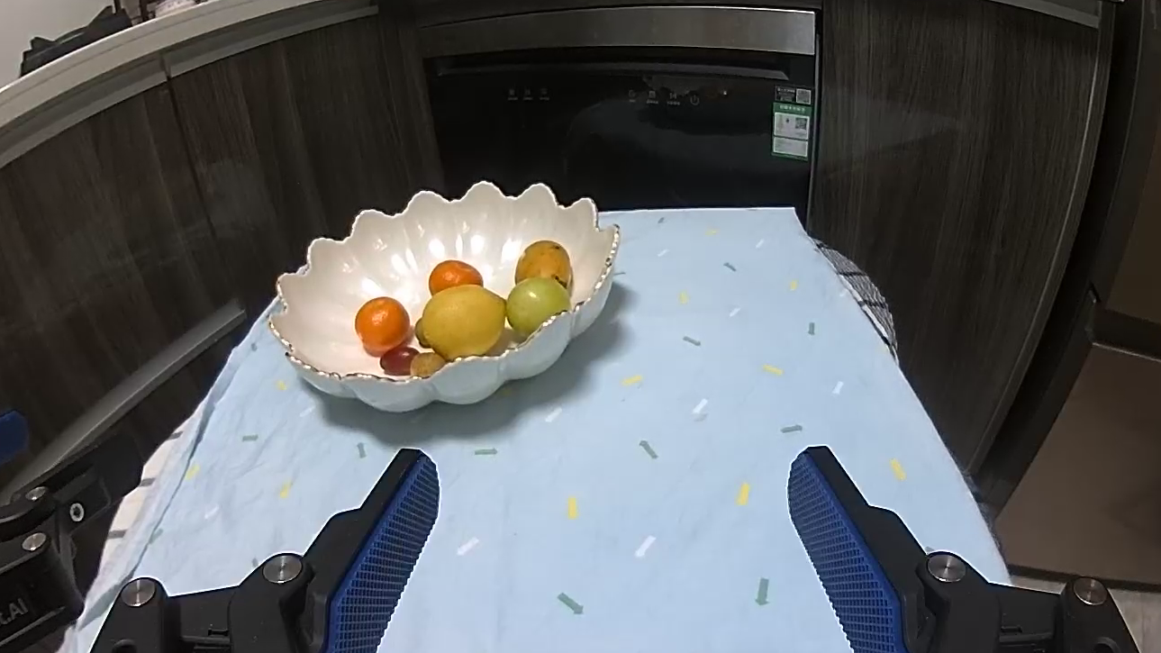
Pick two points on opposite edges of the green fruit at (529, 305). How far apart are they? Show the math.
Real size ≈ 4.6 cm
Endpoints: (508, 320), (560, 284)
Size in the image = sqrt((560 - 508)^2 + (320 - 284)^2) = 63 px
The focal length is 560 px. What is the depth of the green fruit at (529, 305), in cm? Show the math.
Distance from the camera = focal length * real size / size in the image = 560 * 4.6 / 63 = 40.9 cm
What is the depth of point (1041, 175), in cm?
45.7
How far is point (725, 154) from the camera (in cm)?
64.3
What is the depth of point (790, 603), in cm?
23.0
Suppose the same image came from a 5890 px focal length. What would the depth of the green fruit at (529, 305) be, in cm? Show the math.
Distance from the camera = focal length * real size / size in the image = 5890 * 4.6 / 63 = 430.1 cm
